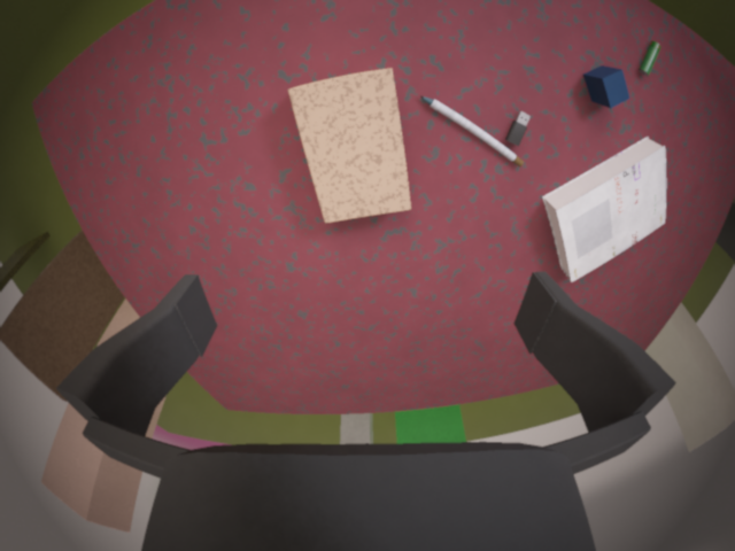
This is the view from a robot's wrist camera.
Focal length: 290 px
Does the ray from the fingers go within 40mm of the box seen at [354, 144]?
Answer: yes
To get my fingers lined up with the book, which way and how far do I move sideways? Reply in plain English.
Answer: Estimate: 294mm right.
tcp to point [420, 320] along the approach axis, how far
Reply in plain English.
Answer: Approx. 250mm.
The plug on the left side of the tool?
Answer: no
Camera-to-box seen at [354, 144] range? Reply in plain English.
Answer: 225mm, roughly.
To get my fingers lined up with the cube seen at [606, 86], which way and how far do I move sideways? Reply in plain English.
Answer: That's 235mm right.
